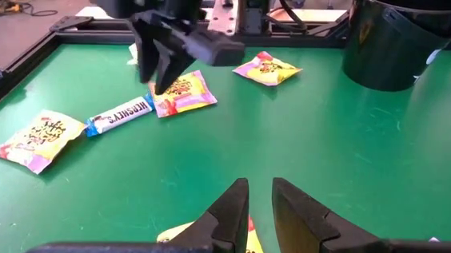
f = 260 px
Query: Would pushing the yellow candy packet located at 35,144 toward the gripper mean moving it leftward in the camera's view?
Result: no
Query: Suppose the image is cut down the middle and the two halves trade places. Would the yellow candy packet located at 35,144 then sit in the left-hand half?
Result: no
